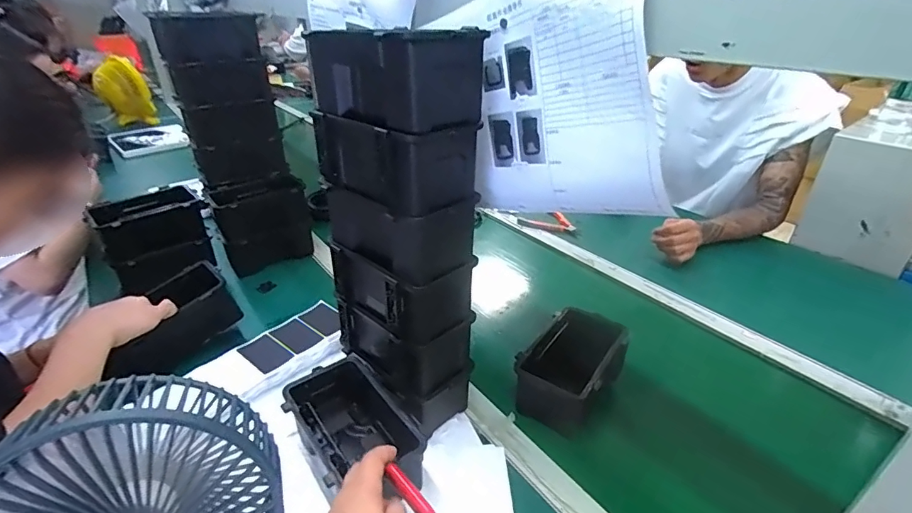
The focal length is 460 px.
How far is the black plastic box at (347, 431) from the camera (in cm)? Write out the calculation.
Edge pixels: (348, 355), (429, 512)
Real size ≈ 20.8 cm
Size in pixels = sqrt((429 - 348)^2 + (512 - 355)^2) = 177 px
Depth = focal length * real size / size in pixels = 460 * 20.8 / 177 = 54.1 cm
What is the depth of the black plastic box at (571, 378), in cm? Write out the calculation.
Edge pixels: (603, 316), (528, 416)
Real size ≈ 17.4 cm
Size in pixels = sqrt((603 - 528)^2 + (416 - 316)^2) = 125 px
Depth = focal length * real size / size in pixels = 460 * 17.4 / 125 = 64.0 cm
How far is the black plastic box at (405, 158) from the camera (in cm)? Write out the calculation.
Edge pixels: (319, 158), (475, 167)
Real size ≈ 16.2 cm
Size in pixels = sqrt((475 - 319)^2 + (167 - 158)^2) = 156 px
Depth = focal length * real size / size in pixels = 460 * 16.2 / 156 = 47.8 cm
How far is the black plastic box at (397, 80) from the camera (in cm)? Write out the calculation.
Edge pixels: (312, 80), (482, 77)
Real size ≈ 16.6 cm
Size in pixels = sqrt((482 - 312)^2 + (80 - 77)^2) = 170 px
Depth = focal length * real size / size in pixels = 460 * 16.6 / 170 = 44.9 cm
